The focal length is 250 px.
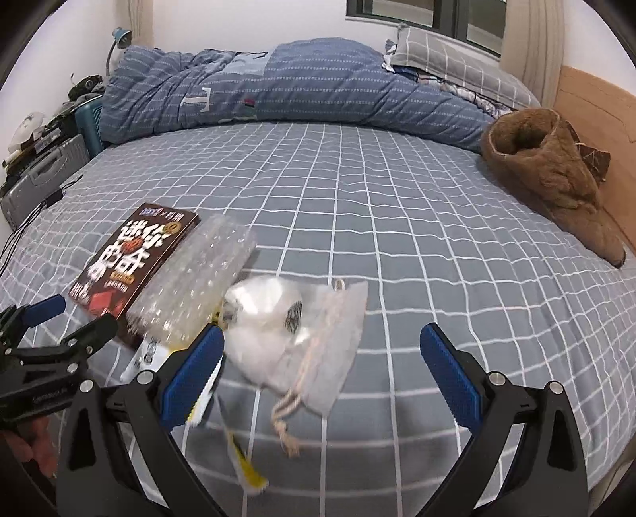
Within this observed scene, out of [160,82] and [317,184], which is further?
[160,82]

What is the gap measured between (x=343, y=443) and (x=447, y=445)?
0.252 feet

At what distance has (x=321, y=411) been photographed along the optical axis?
0.466 ft

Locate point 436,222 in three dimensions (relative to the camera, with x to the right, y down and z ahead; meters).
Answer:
(0.159, -0.051, 0.317)

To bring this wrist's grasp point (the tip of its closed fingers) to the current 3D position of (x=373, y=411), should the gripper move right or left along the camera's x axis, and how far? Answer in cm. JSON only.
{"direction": "right", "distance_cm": 3.4}

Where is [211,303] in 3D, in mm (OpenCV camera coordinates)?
(-82, 33, 164)

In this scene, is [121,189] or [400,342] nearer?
[400,342]

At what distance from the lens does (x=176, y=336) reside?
0.485 feet

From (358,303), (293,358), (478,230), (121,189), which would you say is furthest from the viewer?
(121,189)

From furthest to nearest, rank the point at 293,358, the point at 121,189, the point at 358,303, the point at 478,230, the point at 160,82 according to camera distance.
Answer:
1. the point at 160,82
2. the point at 121,189
3. the point at 478,230
4. the point at 358,303
5. the point at 293,358

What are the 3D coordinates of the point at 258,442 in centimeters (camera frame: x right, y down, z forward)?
(-4.4, 12.3, 12.6)

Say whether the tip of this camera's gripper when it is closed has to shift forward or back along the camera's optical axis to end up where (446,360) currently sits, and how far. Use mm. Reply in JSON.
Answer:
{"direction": "back", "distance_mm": 48}

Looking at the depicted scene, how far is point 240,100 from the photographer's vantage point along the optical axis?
23.96 inches

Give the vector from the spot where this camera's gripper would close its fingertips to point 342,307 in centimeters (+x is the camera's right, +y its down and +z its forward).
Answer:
(1.2, -0.1, 4.9)

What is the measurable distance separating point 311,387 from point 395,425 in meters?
0.068

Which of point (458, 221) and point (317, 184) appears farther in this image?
point (317, 184)

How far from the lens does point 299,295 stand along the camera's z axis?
188 millimetres

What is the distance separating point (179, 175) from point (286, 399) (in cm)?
46.0

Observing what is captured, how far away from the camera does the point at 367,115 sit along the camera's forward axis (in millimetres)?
641

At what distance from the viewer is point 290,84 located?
0.578m

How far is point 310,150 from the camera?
1.668 ft

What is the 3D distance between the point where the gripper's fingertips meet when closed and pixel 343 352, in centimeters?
3.6

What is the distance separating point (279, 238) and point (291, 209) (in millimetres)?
63

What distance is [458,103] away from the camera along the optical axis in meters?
0.587

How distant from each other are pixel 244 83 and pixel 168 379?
79.6 centimetres

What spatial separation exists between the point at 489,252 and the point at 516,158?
313 millimetres

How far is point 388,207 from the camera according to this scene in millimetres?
341
